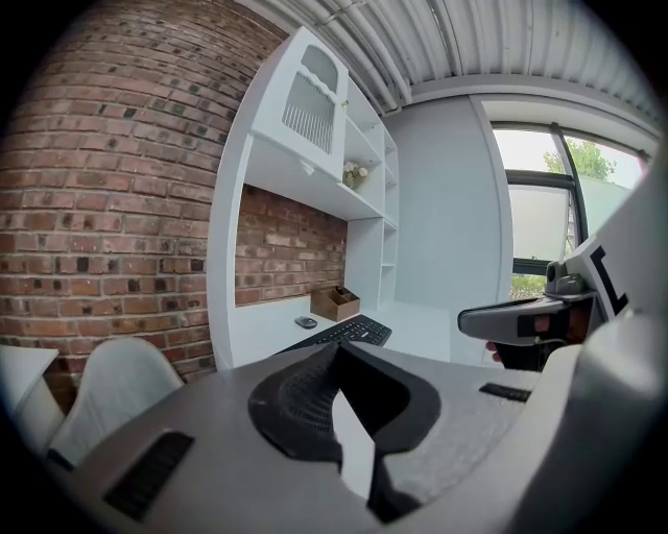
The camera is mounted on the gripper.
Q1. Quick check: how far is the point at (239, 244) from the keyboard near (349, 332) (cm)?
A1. 49.4 cm

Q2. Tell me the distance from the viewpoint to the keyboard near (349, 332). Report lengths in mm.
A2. 458 mm

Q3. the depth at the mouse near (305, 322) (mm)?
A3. 572 mm

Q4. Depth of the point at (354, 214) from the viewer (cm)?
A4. 80.5 cm

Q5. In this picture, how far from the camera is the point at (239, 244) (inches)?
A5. 21.0 in

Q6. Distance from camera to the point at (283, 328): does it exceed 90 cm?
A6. Nope

